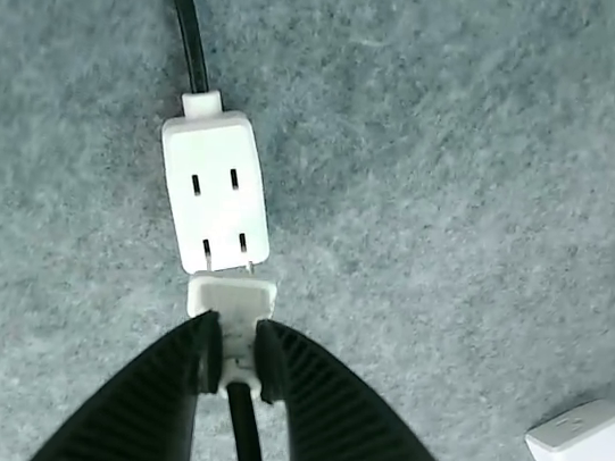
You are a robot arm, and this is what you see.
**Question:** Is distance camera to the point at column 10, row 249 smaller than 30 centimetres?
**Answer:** yep

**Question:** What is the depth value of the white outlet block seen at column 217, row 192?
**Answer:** About 16.1 centimetres from the camera.

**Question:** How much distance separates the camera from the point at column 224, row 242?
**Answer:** Somewhere near 16.6 centimetres.

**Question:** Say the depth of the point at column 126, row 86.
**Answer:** I'd estimate 17.4 centimetres.

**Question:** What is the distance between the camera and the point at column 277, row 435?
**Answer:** About 26.1 centimetres from the camera.

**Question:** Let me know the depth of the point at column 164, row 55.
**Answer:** I'd say 17.5 centimetres.

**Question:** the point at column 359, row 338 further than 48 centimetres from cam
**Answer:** nope

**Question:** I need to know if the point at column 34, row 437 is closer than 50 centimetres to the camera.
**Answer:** yep

